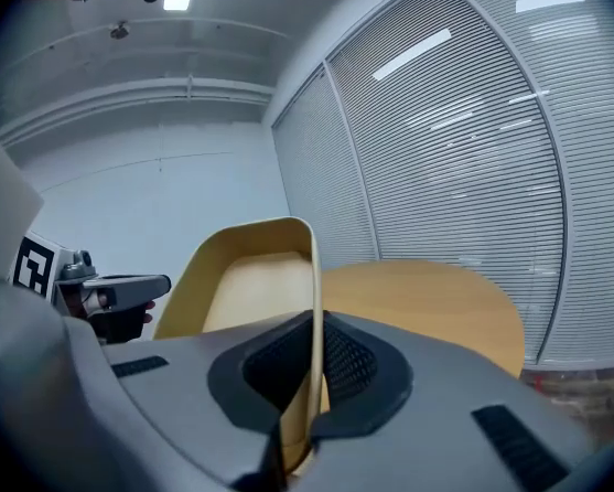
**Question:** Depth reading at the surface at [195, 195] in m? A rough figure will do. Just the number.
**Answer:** 1.6

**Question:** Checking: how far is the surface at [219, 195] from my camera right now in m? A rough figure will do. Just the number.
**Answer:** 1.7

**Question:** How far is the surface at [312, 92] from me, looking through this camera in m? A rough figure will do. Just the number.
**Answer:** 1.1

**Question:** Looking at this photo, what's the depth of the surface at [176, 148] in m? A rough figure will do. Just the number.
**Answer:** 1.5

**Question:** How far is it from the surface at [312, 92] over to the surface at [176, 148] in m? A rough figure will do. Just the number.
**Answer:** 1.6

